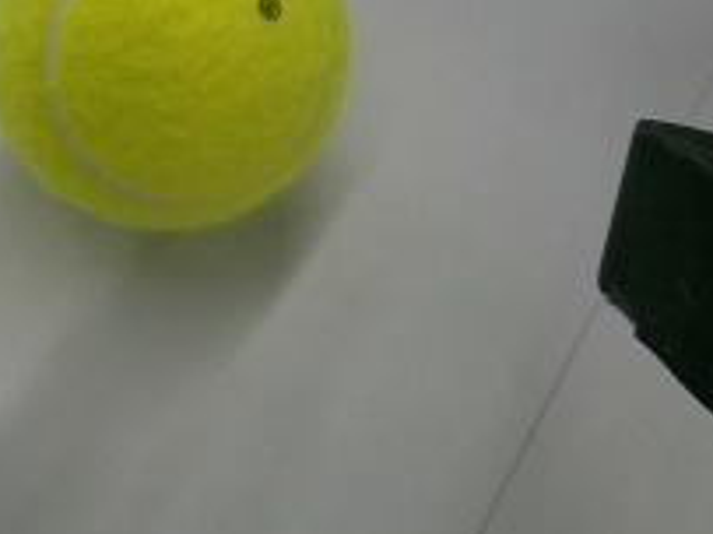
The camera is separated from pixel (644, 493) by 0.16 meters.
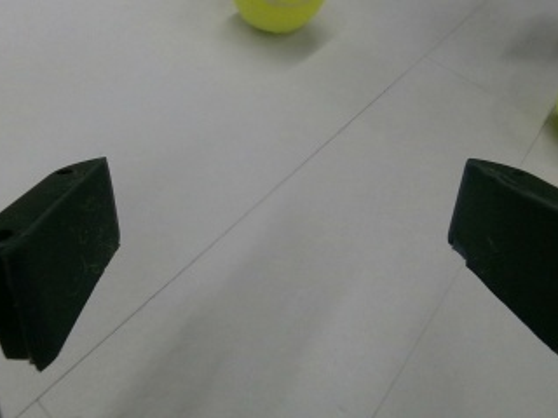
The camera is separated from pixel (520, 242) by 0.07 meters.
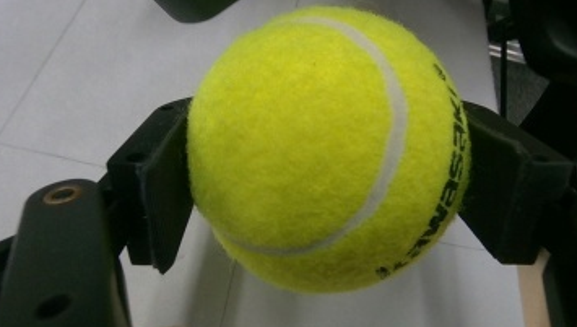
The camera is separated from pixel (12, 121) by 0.13 meters.
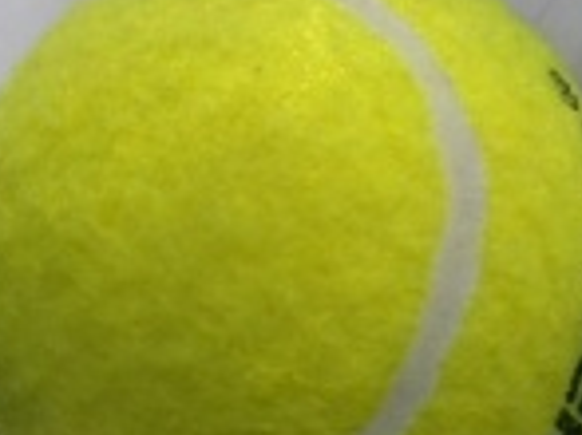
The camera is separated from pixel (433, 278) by 0.07 meters.
